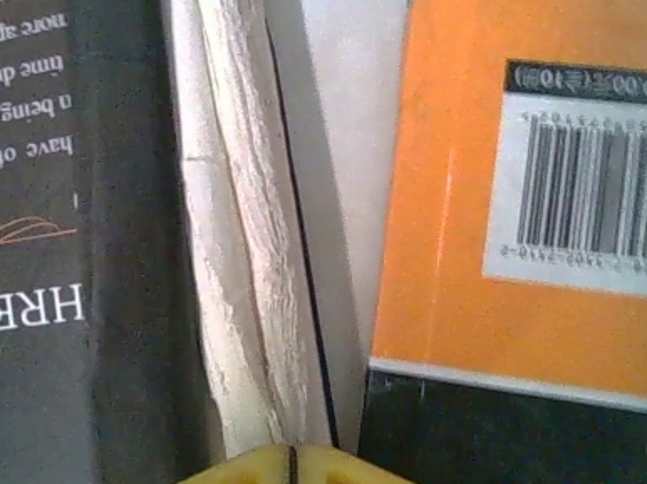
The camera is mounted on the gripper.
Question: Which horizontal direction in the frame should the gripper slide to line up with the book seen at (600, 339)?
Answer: right

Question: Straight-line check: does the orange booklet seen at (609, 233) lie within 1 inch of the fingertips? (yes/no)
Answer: no

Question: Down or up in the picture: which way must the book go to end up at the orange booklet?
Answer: up

